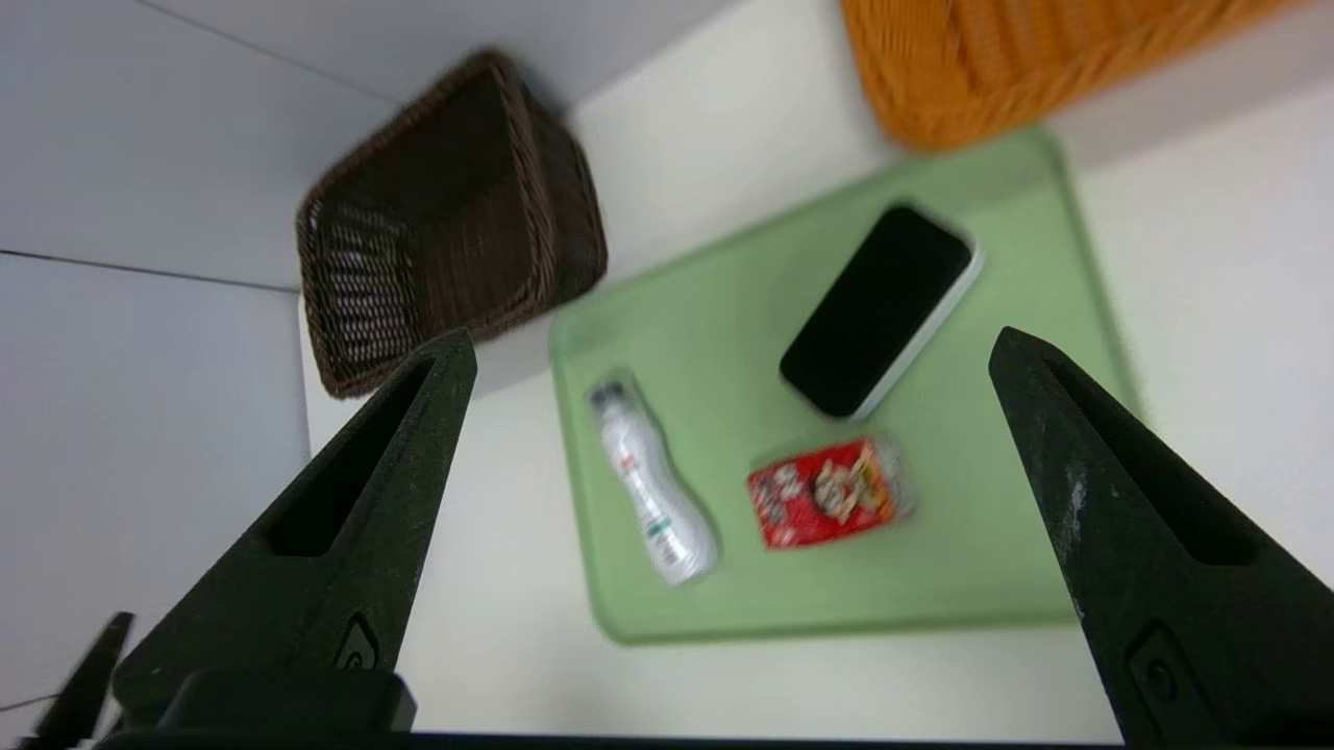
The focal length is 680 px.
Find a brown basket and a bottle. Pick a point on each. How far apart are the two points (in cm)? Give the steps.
Brown basket: at (451, 241), depth ≈ 64.5 cm
Bottle: at (673, 527), depth ≈ 44.8 cm
Gap across the image ≈ 31.3 cm
Depth gap = 64.5 - 44.8 = 19.7 cm
Distance = √(gap across the image² + depth gap²) = √(31.3² + 19.7²) = 37.0 cm
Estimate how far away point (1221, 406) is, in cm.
31.6
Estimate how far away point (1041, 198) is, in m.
0.36
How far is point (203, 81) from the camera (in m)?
0.46
